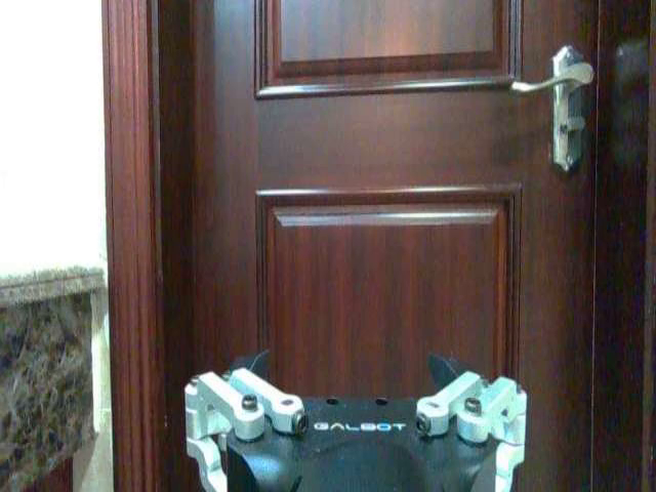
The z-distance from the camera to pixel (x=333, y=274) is 601 millimeters.
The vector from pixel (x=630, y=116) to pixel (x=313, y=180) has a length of 487 millimeters.
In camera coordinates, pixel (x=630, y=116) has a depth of 488 millimeters.
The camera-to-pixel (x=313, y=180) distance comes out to 599 millimeters.
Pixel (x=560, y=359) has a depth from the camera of 568 millimeters.
